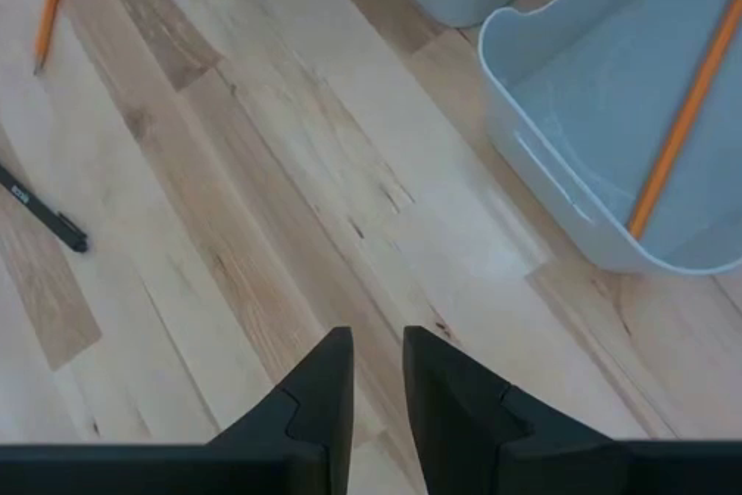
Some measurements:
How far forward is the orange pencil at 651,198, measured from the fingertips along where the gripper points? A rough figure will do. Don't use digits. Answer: Six inches
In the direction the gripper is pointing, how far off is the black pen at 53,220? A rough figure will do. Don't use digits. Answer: Nine inches
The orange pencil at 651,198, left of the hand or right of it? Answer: Right
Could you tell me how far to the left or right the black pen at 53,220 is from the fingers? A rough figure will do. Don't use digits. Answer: Eight inches to the left
